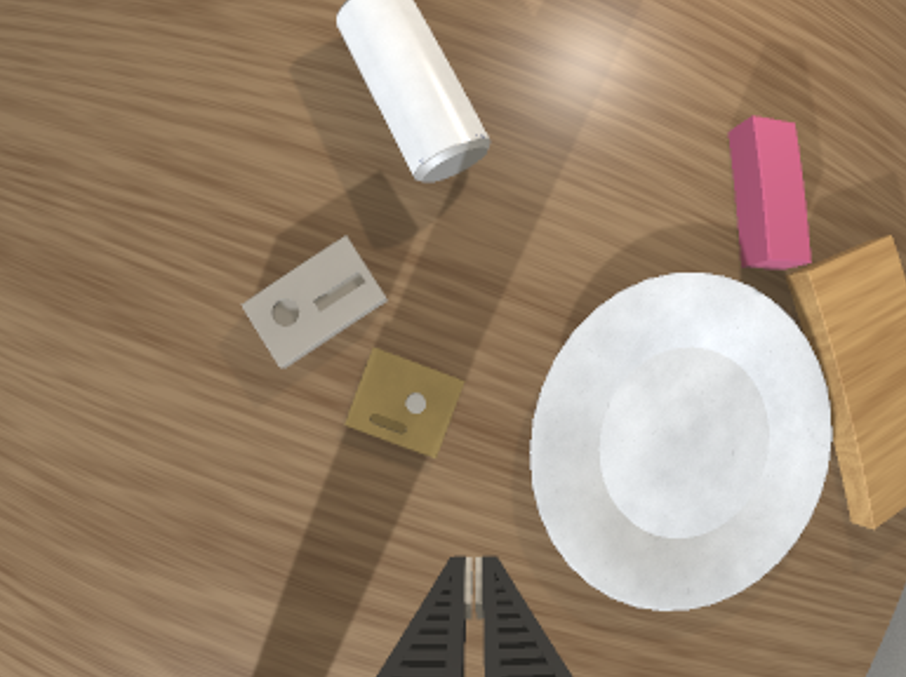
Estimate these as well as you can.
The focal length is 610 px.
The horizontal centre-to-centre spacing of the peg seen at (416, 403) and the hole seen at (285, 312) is 0.098 m.
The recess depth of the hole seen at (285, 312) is 0.005 m.
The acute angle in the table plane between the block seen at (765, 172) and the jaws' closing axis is 90 degrees.
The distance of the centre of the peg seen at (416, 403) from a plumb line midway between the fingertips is 0.032 m.
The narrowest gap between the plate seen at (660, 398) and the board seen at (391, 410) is 0.048 m.
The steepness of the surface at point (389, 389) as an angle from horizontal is 0 degrees.
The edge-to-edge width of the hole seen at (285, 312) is 0.017 m.
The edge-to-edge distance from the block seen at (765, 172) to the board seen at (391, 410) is 0.221 m.
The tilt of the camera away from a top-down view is 5 degrees.
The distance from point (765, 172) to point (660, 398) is 0.177 m.
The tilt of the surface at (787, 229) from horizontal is 0 degrees.
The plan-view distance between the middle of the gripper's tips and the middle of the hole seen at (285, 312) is 0.125 m.
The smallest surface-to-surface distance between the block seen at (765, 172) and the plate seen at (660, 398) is 0.016 m.
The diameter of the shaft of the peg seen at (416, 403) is 0.012 m.
